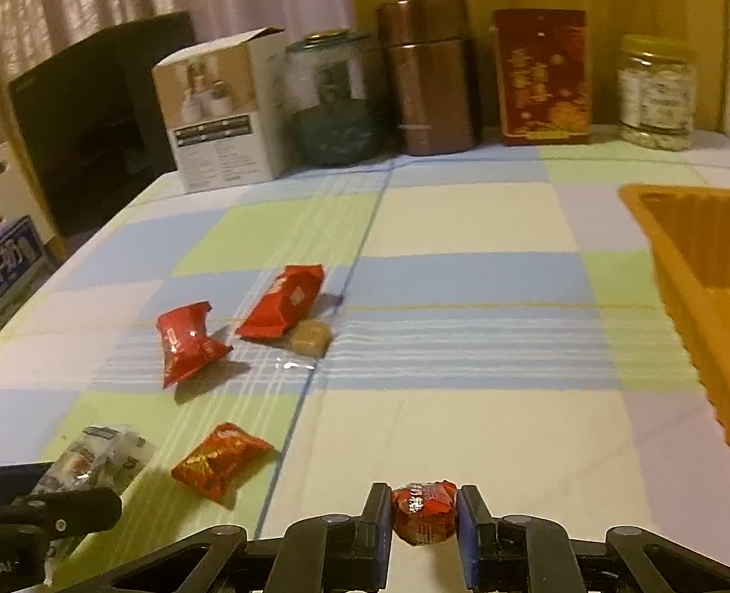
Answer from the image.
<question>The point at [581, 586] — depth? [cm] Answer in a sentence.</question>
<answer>The point at [581, 586] lies at roughly 6.0 centimetres from the camera.</answer>
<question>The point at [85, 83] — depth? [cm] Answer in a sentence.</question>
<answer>The point at [85, 83] lies at roughly 74.8 centimetres from the camera.</answer>
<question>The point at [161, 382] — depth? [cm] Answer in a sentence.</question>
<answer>The point at [161, 382] lies at roughly 31.0 centimetres from the camera.</answer>
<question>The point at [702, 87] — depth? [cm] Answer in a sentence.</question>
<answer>The point at [702, 87] lies at roughly 53.7 centimetres from the camera.</answer>
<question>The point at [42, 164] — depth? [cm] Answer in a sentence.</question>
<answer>The point at [42, 164] lies at roughly 85.7 centimetres from the camera.</answer>
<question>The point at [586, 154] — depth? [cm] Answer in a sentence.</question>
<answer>The point at [586, 154] lies at roughly 51.6 centimetres from the camera.</answer>
